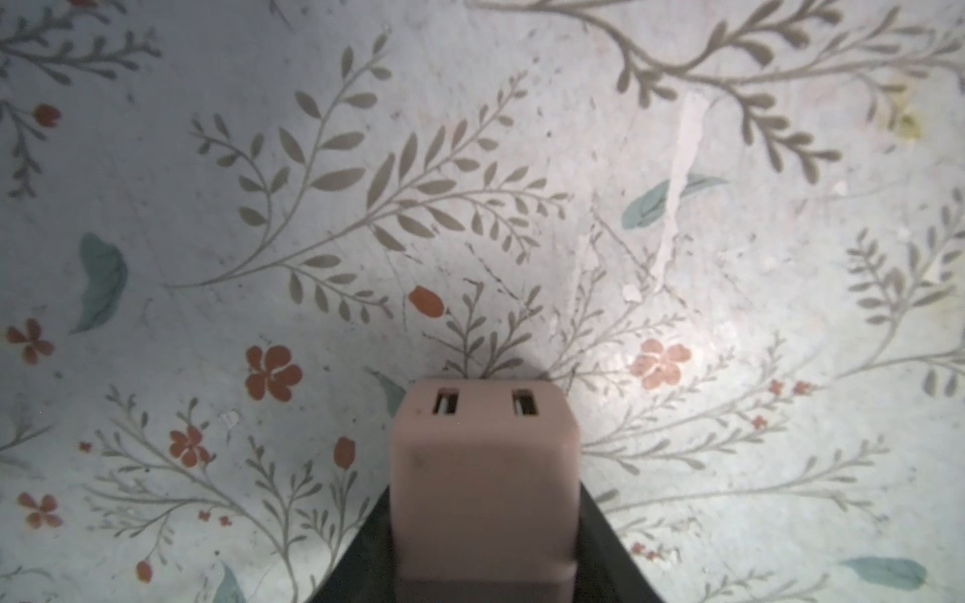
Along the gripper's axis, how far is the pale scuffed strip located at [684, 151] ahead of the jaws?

0.022 m

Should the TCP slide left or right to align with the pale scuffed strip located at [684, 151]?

right

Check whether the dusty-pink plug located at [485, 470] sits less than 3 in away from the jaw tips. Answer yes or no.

yes

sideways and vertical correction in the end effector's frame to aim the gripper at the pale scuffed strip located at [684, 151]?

right 0.047 m, then up 0.082 m

